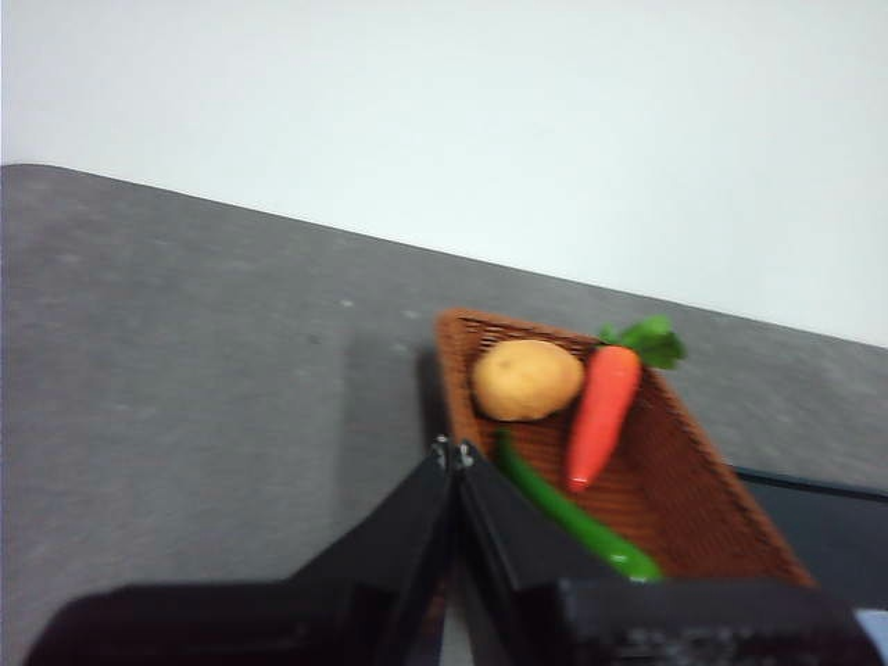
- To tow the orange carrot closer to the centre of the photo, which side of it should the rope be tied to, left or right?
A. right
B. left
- B
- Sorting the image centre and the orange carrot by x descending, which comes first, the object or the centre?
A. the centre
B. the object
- B
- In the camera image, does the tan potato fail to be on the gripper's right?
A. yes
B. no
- B
